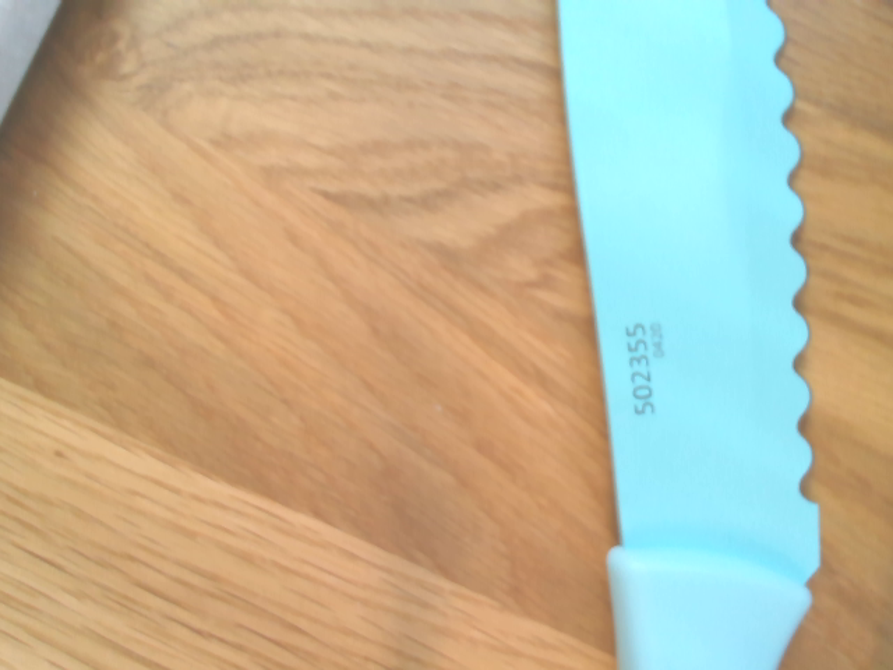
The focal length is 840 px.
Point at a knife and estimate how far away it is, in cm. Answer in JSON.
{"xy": [699, 279], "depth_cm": 13.8}
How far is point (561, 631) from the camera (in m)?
0.143
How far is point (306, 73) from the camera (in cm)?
13.9
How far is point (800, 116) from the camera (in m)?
0.141
